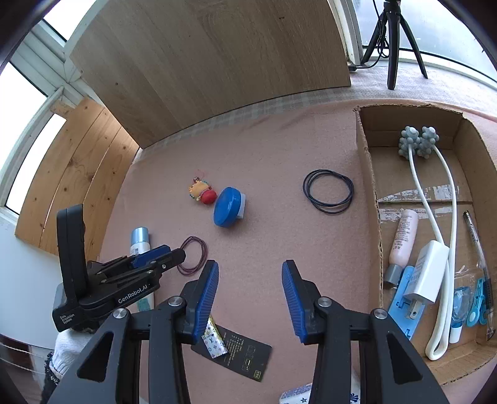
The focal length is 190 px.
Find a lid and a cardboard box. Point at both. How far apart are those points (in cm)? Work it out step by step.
Lid: at (226, 208), depth ≈ 22.0 cm
Cardboard box: at (390, 188), depth ≈ 16.6 cm
Gap across the image ≈ 18.1 cm
Depth gap = 22.0 − 16.6 = 5.4 cm
Total distance = √(gap across the image² + depth gap²) = √(18.1² + 5.4²) = 18.9 cm
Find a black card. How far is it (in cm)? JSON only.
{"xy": [247, 358], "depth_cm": 16.7}
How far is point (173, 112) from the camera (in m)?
0.37
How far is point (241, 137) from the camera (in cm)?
30.1
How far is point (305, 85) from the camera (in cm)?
27.9
